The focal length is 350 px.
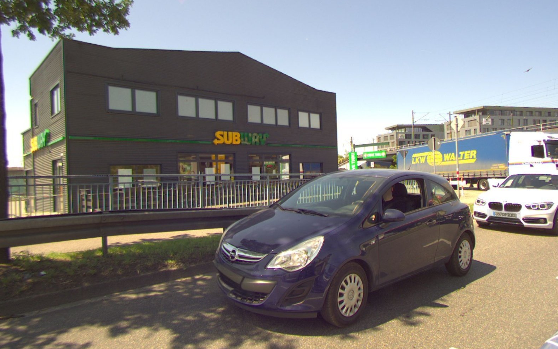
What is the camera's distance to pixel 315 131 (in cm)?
2452

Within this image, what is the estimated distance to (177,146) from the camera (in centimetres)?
1739

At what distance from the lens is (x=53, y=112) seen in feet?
52.3

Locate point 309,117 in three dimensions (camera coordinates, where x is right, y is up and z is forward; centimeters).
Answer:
(211, 382, 2438)

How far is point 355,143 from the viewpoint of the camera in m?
22.1

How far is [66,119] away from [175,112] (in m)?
4.81

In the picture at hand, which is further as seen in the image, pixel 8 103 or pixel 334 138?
pixel 334 138

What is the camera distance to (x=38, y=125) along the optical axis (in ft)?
58.9

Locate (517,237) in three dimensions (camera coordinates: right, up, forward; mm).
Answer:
(5040, -1276, 7514)

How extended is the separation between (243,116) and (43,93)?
32.8 ft

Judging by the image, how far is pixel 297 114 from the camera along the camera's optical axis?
23.3 m

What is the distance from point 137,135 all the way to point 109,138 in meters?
1.24

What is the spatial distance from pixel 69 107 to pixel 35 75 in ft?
20.2

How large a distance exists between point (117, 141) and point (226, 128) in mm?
5939

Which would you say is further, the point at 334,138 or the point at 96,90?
the point at 334,138

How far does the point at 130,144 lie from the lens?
51.9 feet

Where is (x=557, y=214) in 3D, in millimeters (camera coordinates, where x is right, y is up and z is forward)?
(6139, -847, 7812)

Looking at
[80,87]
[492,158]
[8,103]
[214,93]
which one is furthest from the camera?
[492,158]

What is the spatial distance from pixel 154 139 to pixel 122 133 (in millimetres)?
1427

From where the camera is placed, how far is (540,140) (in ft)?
72.0

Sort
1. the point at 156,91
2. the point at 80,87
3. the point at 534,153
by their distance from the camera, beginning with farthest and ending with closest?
1. the point at 534,153
2. the point at 156,91
3. the point at 80,87

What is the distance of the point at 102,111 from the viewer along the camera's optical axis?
1495 cm

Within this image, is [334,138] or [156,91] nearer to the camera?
[156,91]
